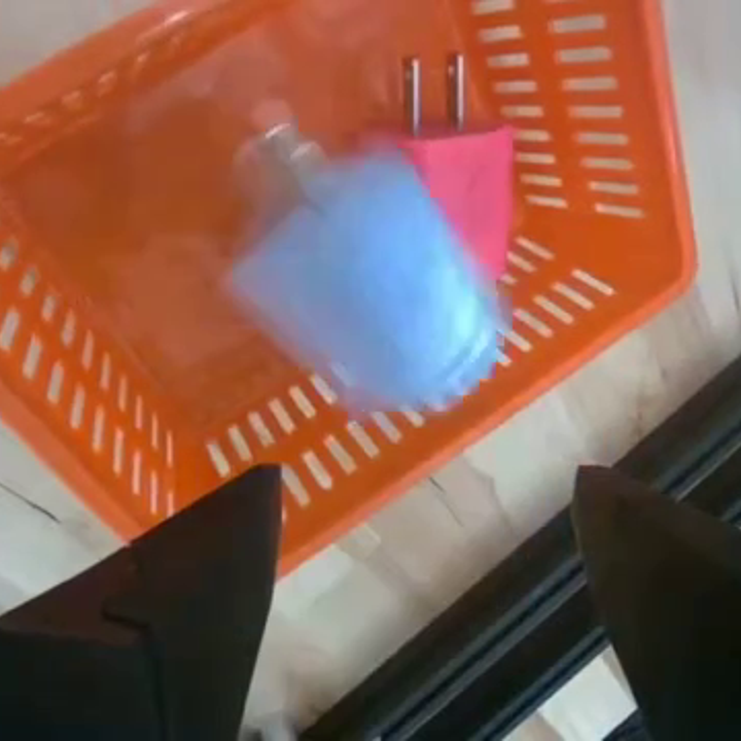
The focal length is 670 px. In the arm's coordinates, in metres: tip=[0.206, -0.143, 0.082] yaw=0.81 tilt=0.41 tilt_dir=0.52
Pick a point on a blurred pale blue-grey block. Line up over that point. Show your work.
Blurred pale blue-grey block: pixel (365, 278)
Spot straight below the gripper: (302, 332)
Error right in the image ≈ 0.013 m
Error up in the image ≈ 0.015 m
Image right, in the arm's axes = (cos(yaw), sin(yaw)) = (cos(0.81), sin(0.81)) = (0.689, 0.724)
Image up, in the arm's axes = (-sin(yaw), cos(yaw)) = (-0.724, 0.689)
Move = error right × image right + error up × image up = 0.013 × (0.689, 0.724) + 0.015 × (-0.724, 0.689) = (-0.002, 0.020) m
Target = tip + move = (0.206, -0.143) + (-0.002, 0.020) = (0.204, -0.123) m
Length of the move = √((-0.002)² + 0.020²) = 0.02010 m
Lined up before moving (within 0.02 m)? 0.02010 ≥ 0.02, so no
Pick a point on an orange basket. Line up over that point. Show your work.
Orange basket: pixel (221, 445)
Spot straight below the gripper: (302, 332)
Error right in the image ≈ -0.021 m
Error up in the image ≈ -0.038 m
Image right, in the arm's axes = (cos(yaw), sin(yaw)) = (cos(0.81), sin(0.81)) = (0.689, 0.724)
Image up, in the arm's axes = (-sin(yaw), cos(yaw)) = (-0.724, 0.689)
Move = error right × image right + error up × image up = -0.021 × (0.689, 0.724) + (-0.038) × (-0.724, 0.689) = (0.013, -0.041) m
Target = tip + move = (0.206, -0.143) + (0.013, -0.041) = (0.219, -0.184) m
Length of the move = √(0.013² + (-0.041)²) = 0.043 m
Lined up before moving (within 0.02 m)? 0.043 ≥ 0.02, so no
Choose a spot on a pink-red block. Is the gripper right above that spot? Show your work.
Pink-red block: pixel (478, 175)
Spot straight below the gripper: (302, 332)
Error right in the image ≈ 0.046 m
Error up in the image ≈ 0.036 m
Image right, in the arm's axes = (cos(yaw), sin(yaw)) = (cos(0.81), sin(0.81)) = (0.689, 0.724)
Image up, in the arm's axes = (-sin(yaw), cos(yaw)) = (-0.724, 0.689)
Move = error right × image right + error up × image up = 0.046 × (0.689, 0.724) + 0.036 × (-0.724, 0.689) = (0.006, 0.058) m
Target = tip + move = (0.206, -0.143) + (0.006, 0.058) = (0.212, -0.085) m
Length of the move = √(0.006² + 0.058²) = 0.058 m
Lined up (within 0.02 m)? 0.058 ≥ 0.02, so no
